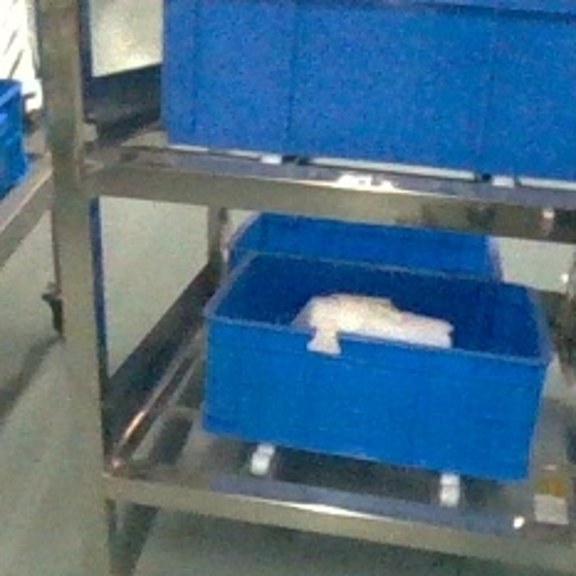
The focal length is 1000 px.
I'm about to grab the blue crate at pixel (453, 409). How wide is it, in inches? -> Close to 16.0in.
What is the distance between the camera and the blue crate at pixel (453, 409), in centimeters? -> 120.7cm or so.
